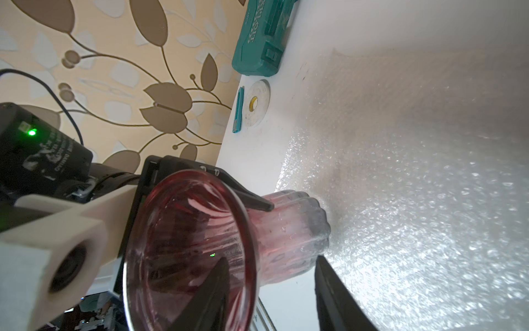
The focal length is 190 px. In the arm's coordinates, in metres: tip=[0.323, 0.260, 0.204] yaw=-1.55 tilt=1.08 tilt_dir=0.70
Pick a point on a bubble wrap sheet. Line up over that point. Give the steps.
Bubble wrap sheet: at (408, 152)
Going straight down, the gripper lands at: (396, 244)
Error right in the image ≈ 0.030 m
Error up in the image ≈ 0.097 m
Image right, in the arm's axes = (cos(yaw), sin(yaw)) = (cos(-1.55), sin(-1.55)) = (0.021, -1.000)
Image up, in the arm's axes = (-sin(yaw), cos(yaw)) = (1.000, 0.021)
Move = error right × image right + error up × image up = 0.030 × (0.021, -1.000) + 0.097 × (1.000, 0.021) = (0.098, -0.028) m
Target = tip + move = (0.323, 0.260) + (0.098, -0.028) = (0.421, 0.232) m
Length of the move = √(0.098² + (-0.028)²) = 0.102 m
Already lined up (within 0.02 m)? 0.102 ≥ 0.02, so no
